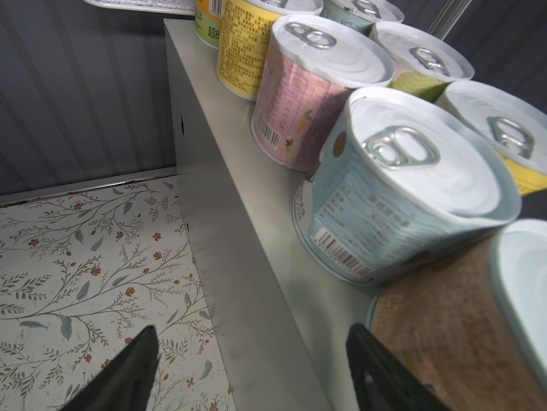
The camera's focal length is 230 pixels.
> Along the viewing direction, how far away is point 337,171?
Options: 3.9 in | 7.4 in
3.9 in
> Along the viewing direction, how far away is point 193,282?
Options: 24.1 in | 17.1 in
17.1 in
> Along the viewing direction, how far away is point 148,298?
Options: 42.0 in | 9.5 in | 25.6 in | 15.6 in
15.6 in
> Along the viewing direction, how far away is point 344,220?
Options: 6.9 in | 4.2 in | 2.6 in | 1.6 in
4.2 in
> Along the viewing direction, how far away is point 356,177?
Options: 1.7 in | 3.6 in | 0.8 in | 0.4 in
3.6 in
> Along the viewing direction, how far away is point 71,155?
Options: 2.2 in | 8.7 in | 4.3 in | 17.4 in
17.4 in
